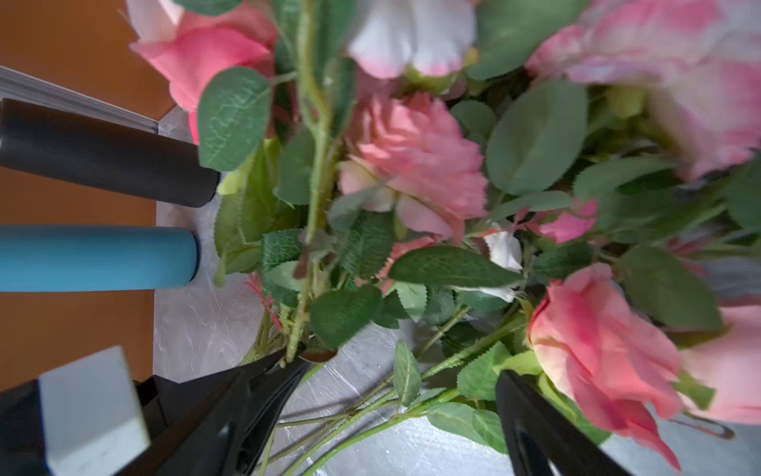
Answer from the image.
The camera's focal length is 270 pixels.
Query: Next target the pink rose @ (683, 48): what gripper-frame move gets the fingertips there?
Result: 9.2 cm right / 9.8 cm up / 3.2 cm forward.
Query: Is the pink bloom @ (606, 356) leftward or rightward of the gripper?
Result: Right.
Query: From the fingertips, how far forward (along the gripper axis) is the pink bloom @ (606, 356)?
Result: ~1.6 cm.
